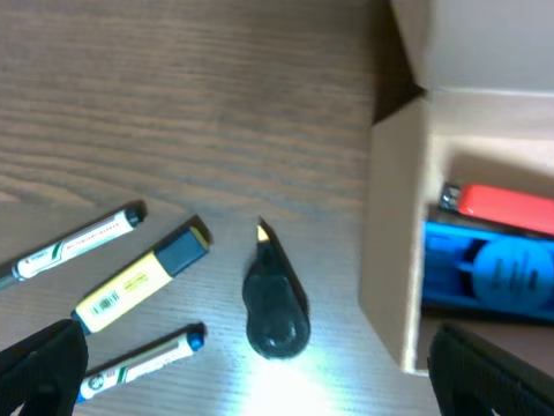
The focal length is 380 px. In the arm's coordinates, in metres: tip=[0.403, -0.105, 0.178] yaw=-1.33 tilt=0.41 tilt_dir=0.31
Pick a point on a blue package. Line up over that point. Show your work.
Blue package: pixel (543, 279)
Going straight down, the gripper lands at: (260, 242)
Error right in the image ≈ 0.185 m
Error up in the image ≈ -0.018 m
Image right, in the arm's axes = (cos(yaw), sin(yaw)) = (cos(-1.33), sin(-1.33)) = (0.238, -0.971)
Image up, in the arm's axes = (-sin(yaw), cos(yaw)) = (0.971, 0.238)
Move = error right * image right + error up * image up = 0.185 * (0.238, -0.971) + (-0.018) * (0.971, 0.238) = (0.027, -0.184) m
New position = tip + move = (0.403, -0.105) + (0.027, -0.184) = (0.430, -0.289) m
Length of the move = sqrt(0.027^2 + (-0.184)^2) = 0.186 m
Lined up before moving (within 0.02 m)? 0.186 >= 0.02, so no
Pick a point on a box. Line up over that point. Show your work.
Box: pixel (511, 125)
Going straight down, the gripper lands at: (260, 242)
Error right in the image ≈ 0.158 m
Error up in the image ≈ 0.081 m
Image right, in the arm's axes = (cos(yaw), sin(yaw)) = (cos(-1.33), sin(-1.33)) = (0.238, -0.971)
Image up, in the arm's axes = (-sin(yaw), cos(yaw)) = (0.971, 0.238)
Move = error right * image right + error up * image up = 0.158 * (0.238, -0.971) + 0.081 * (0.971, 0.238) = (0.116, -0.134) m
New position = tip + move = (0.403, -0.105) + (0.116, -0.134) = (0.519, -0.239) m
Length of the move = sqrt(0.116^2 + (-0.134)^2) = 0.177 m
Lined up before moving (within 0.02 m)? 0.177 >= 0.02, so no
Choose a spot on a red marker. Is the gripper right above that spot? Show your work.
Red marker: pixel (540, 214)
Going straight down, the gripper lands at: (260, 242)
Error right in the image ≈ 0.173 m
Error up in the image ≈ 0.025 m
Image right, in the arm's axes = (cos(yaw), sin(yaw)) = (cos(-1.33), sin(-1.33)) = (0.238, -0.971)
Image up, in the arm's axes = (-sin(yaw), cos(yaw)) = (0.971, 0.238)
Move = error right * image right + error up * image up = 0.173 * (0.238, -0.971) + 0.025 * (0.971, 0.238) = (0.065, -0.162) m
New position = tip + move = (0.403, -0.105) + (0.065, -0.162) = (0.468, -0.267) m
Length of the move = sqrt(0.065^2 + (-0.162)^2) = 0.175 m
Lined up (within 0.02 m)? 0.175 >= 0.02, so no
